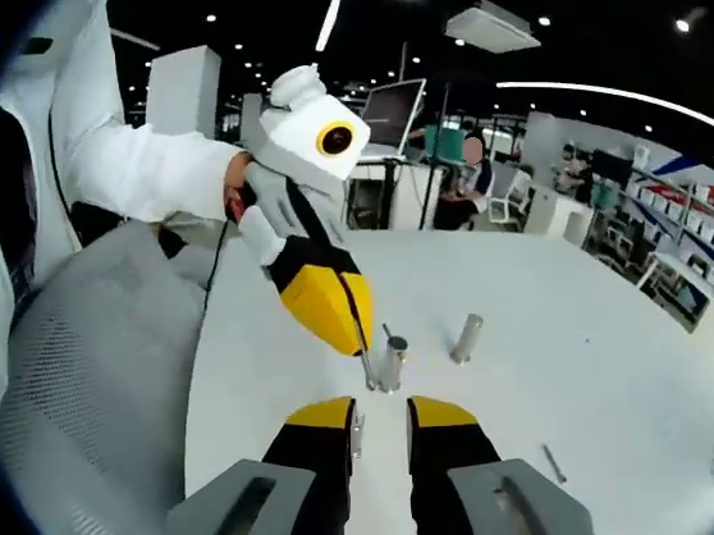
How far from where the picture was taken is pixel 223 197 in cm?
20.9

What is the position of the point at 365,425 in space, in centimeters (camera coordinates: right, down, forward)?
(0.7, 14.8, 22.4)

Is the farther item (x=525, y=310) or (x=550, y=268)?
(x=550, y=268)

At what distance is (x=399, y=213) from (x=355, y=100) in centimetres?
357.3

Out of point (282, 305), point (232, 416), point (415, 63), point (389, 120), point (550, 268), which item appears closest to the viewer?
point (232, 416)

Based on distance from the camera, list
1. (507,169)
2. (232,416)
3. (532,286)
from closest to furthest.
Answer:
(232,416) → (532,286) → (507,169)

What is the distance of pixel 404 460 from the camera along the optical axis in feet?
0.63

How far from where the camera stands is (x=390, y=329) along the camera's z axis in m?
0.35

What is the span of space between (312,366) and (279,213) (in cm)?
19.8

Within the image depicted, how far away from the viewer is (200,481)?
0.477 ft

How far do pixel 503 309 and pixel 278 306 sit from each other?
1.190 feet

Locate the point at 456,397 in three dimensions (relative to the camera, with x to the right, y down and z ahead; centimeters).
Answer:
(10.6, 14.0, 25.5)

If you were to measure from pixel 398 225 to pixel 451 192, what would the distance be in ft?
1.95

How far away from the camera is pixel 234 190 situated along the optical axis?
19.7 centimetres

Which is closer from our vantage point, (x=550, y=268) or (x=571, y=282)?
(x=571, y=282)

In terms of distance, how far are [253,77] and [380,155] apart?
202.75 inches

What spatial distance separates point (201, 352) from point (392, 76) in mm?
5319

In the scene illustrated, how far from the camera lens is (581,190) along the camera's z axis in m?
3.11

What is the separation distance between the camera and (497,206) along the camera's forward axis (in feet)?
7.59

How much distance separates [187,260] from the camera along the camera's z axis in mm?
833

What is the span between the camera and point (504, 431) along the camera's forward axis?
209mm

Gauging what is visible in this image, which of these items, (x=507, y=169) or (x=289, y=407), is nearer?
(x=289, y=407)

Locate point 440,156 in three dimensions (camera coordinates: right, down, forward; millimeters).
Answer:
(604, -815, 1806)
